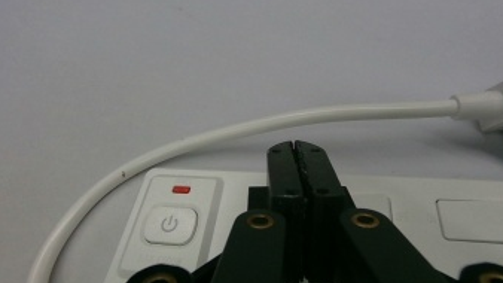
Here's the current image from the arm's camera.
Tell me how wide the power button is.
1.2cm
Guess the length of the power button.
1.8cm
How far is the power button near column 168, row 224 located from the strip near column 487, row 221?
10.1cm
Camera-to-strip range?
9.9cm
